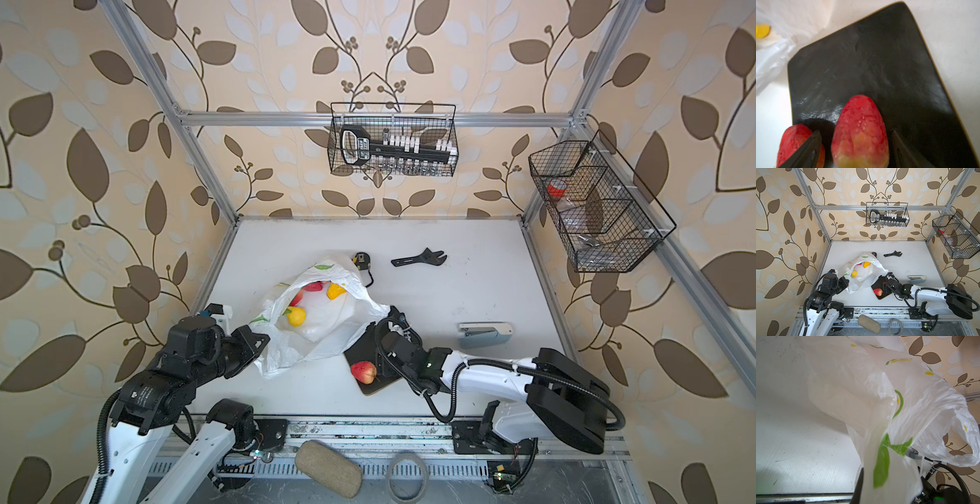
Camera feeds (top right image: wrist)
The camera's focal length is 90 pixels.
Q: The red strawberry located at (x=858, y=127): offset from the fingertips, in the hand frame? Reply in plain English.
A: The move that takes the tool tip to the red strawberry located at (x=858, y=127), in its own frame, is 0.3 centimetres right, 1.5 centimetres up and 0.3 centimetres back.
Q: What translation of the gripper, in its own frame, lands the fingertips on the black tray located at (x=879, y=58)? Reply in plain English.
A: In the end effector's own frame, reaching the black tray located at (x=879, y=58) takes a move of 3.2 centimetres right, 5.7 centimetres up and 6.2 centimetres forward.
